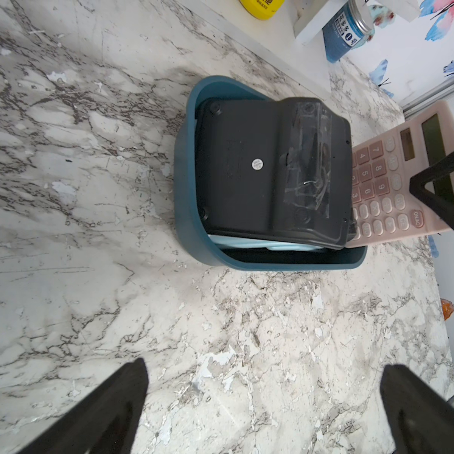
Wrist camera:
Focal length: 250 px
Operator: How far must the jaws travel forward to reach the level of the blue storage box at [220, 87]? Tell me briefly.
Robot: About 19.4 cm along the axis.
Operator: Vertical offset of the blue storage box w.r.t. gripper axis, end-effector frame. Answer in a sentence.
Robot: That's 9.3 cm up, gripper frame.
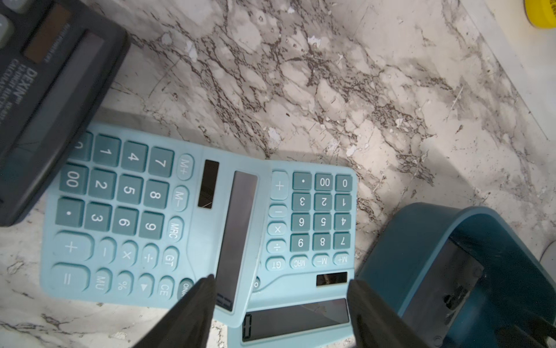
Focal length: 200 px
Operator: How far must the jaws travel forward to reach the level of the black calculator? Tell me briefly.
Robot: About 6.5 cm along the axis.
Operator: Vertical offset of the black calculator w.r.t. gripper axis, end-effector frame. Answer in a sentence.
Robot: That's 9.9 cm up, gripper frame.
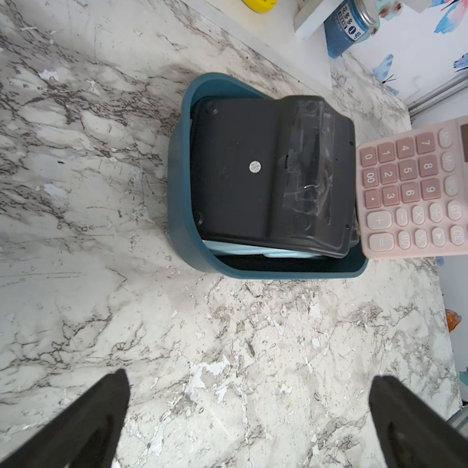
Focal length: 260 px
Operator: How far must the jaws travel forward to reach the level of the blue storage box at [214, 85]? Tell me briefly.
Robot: About 18.9 cm along the axis.
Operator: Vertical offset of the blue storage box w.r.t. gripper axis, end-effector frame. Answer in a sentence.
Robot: That's 9.6 cm up, gripper frame.
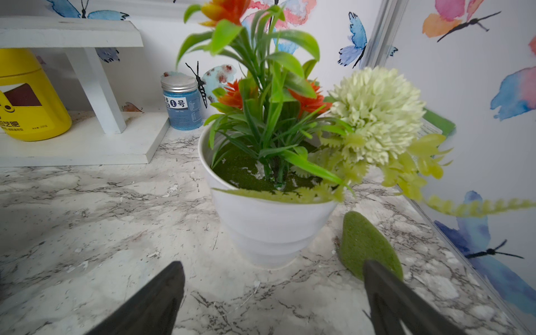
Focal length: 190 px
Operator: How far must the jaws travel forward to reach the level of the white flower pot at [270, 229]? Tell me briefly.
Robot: About 3.4 cm along the axis.
